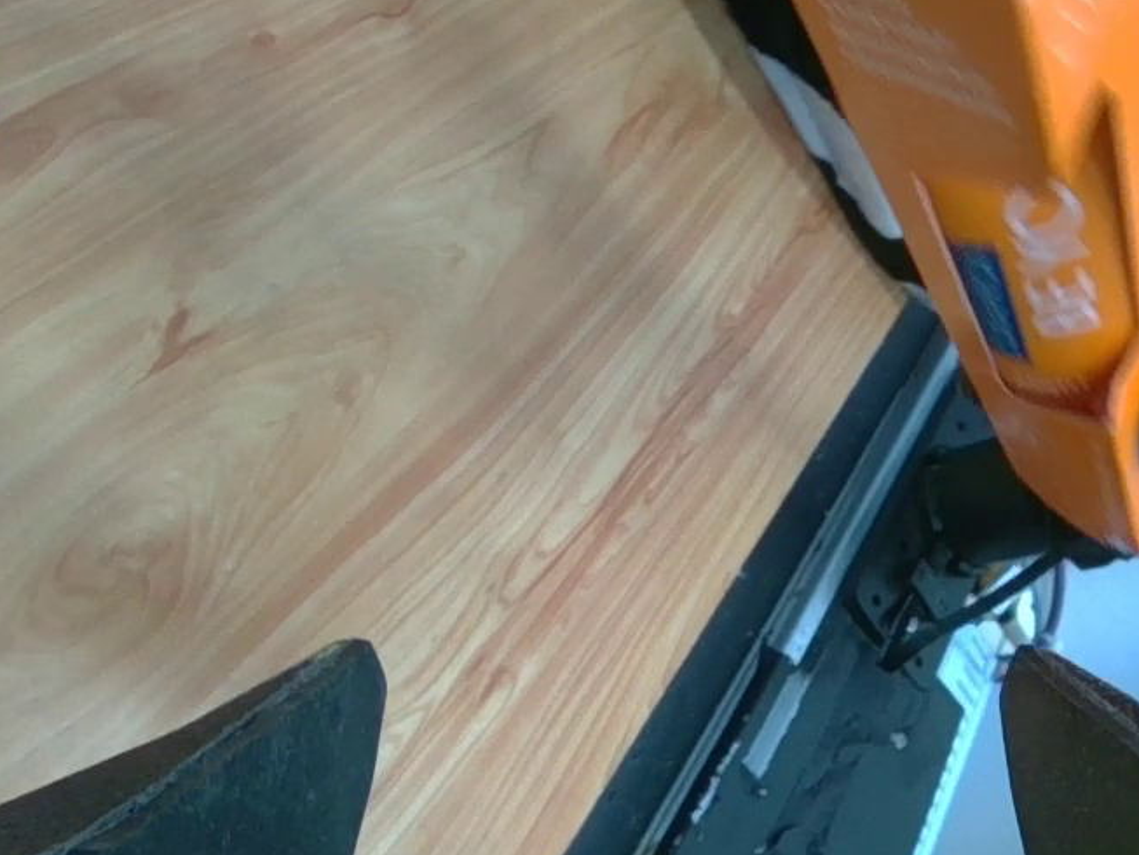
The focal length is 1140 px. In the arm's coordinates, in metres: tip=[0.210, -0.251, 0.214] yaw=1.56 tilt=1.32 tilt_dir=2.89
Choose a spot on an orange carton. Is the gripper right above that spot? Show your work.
Orange carton: pixel (995, 110)
Spot straight below the gripper: (145, 799)
Error right in the picture ≈ 0.000 m
Error up in the picture ≈ 0.061 m
Picture right, in the arm's axes = (cos(yaw), sin(yaw)) = (cos(1.56), sin(1.56)) = (0.011, 1.000)
Picture up, in the arm's axes = (-sin(yaw), cos(yaw)) = (-1.000, 0.011)
Move = error right * picture right + error up * picture up = 0.000 * (0.011, 1.000) + 0.061 * (-1.000, 0.011) = (-0.061, 0.001) m
Target = tip + move = (0.210, -0.251) + (-0.061, 0.001) = (0.149, -0.250) m
Distance to move = sqrt((-0.061)^2 + 0.001^2) = 0.061 m
Lined up (within 0.02 m)? 0.061 >= 0.02, so no
